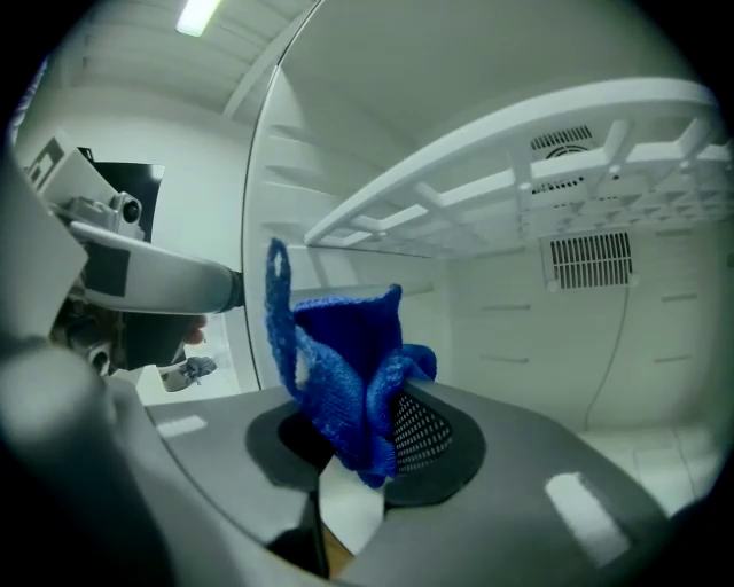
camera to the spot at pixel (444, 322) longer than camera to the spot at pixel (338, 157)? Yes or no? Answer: Yes.
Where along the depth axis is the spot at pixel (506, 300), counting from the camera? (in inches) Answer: 6.3 in.
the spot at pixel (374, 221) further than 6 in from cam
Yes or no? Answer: No.
